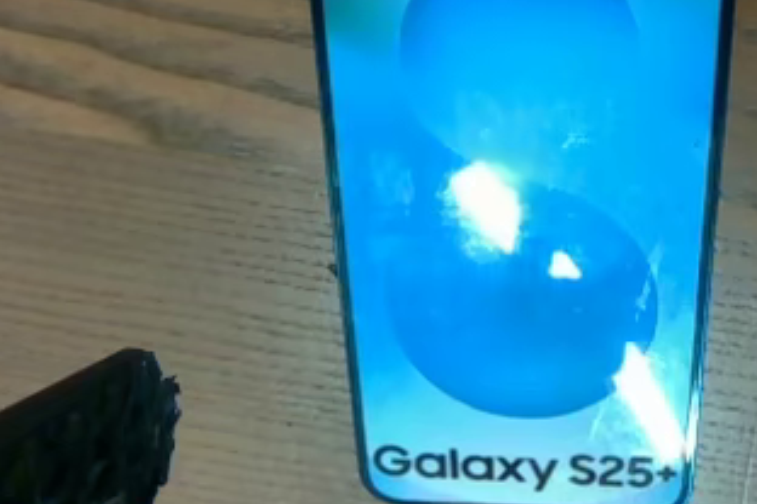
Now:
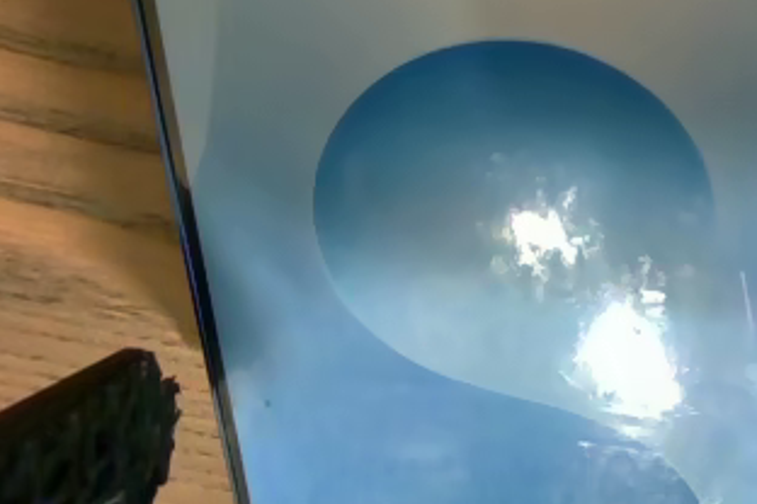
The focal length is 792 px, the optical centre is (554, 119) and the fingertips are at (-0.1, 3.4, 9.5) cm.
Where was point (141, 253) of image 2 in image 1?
[259, 107]
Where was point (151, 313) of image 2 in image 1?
[264, 151]
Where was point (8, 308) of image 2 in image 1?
[173, 155]
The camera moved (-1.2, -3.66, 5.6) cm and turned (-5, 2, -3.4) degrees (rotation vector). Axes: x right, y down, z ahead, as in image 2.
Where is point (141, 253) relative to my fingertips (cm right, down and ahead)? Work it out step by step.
Match in image 1: (259, 107)
Lens distortion: small
Without the rotation = (259, 107) rotated by (5, -2, 3.4) degrees = (228, 18)
Disparity in y = 18 − 253 = -235 px
Pixels from centre = 18 − 119 = -101 px
Depth = (focal length × move down − pixels from centre × move ahead) / disparity = (792 × (-3.66) − (-101) × 5.6) / (-235) = (-2898.72 − (-565.6)) / (-235) = -2333.12 / (-235) = 9.9 cm
Right of the camera = (x − centre x) × depth / focal length = (141 − 554) × 9.9 / 792 = -5.2 cm
Down from the camera = (y − centre y) × depth / focal length = (253 − 119) × 9.9 / 792 = 1.7 cm
From the fingertips = (right, down, depth) − fingertips = (-5.2, 1.7, 9.9) − (-0.1, 3.4, 9.5) = (-5.1, -1.7, 0.4) cm
Is that point where the fingertips would close? no
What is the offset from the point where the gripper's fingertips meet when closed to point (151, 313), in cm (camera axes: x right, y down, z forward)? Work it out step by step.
Match in image 1: (264, 151)
Lens distortion: small
Without the rotation = (264, 151) rotated by (5, -2, 3.4) degrees = (232, 63)
Disparity in y = 63 − 313 = -250 px
Pixels from centre = 63 − 119 = -56 px
Depth = (focal length × move down − pixels from centre × move ahead) / disparity = (792 × (-3.66) − (-56) × 5.6) / (-250) = (-2898.72 − (-313.6)) / (-250) = -2585.12 / (-250) = 10.3 cm
Right of the camera = (x − centre x) × depth / focal length = (151 − 554) × 10.3 / 792 = -5.2 cm
Down from the camera = (y − centre y) × depth / focal length = (313 − 119) × 10.3 / 792 = 2.5 cm
From the fingertips = (right, down, depth) − fingertips = (-5.2, 2.5, 10.3) − (-0.1, 3.4, 9.5) = (-5.1, -0.9, 0.8) cm
Is that point where the fingertips would close? no
